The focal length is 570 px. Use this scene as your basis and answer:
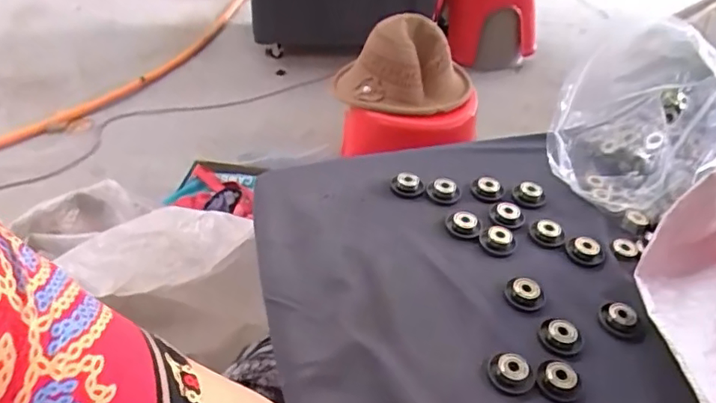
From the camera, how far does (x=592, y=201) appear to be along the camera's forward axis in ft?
1.88

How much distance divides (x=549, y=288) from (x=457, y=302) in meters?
0.08

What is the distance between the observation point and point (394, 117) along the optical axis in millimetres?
1127

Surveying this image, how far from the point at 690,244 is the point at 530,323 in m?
0.15

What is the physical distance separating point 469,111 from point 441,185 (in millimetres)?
643

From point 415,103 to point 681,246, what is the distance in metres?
0.71

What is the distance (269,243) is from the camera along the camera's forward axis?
50.6cm

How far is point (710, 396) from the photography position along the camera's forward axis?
360 mm

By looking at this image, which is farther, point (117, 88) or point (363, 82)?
point (117, 88)

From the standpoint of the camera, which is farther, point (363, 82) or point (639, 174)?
point (363, 82)

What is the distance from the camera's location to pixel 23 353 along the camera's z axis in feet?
0.69

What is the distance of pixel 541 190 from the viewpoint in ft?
1.86

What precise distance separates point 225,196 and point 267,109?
545 millimetres

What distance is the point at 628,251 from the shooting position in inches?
20.53

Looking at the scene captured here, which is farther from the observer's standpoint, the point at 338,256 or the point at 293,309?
the point at 338,256

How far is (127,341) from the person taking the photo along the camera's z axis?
0.847 ft

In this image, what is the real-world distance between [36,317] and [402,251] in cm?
32.9

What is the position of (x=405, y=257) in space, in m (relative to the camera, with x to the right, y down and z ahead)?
(0.042, 0.049, 0.498)

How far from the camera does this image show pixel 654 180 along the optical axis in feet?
1.83

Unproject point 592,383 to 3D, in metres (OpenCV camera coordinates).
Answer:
(0.172, 0.134, 0.416)

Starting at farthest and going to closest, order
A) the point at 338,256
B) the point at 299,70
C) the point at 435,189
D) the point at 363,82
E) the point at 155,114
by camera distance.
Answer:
the point at 299,70
the point at 155,114
the point at 363,82
the point at 435,189
the point at 338,256

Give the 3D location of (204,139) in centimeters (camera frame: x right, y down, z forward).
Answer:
(-38.2, -15.4, 141.2)

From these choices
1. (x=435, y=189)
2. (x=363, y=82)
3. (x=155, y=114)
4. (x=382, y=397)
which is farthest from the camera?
(x=155, y=114)
